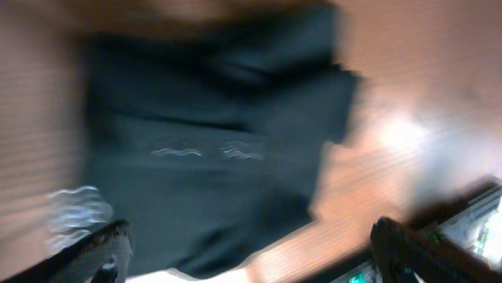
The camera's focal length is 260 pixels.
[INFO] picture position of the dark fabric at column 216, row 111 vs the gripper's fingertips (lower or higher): higher
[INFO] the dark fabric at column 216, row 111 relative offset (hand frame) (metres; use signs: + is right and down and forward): [-0.028, -0.005, +0.121]
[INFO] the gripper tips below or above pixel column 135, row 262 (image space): above
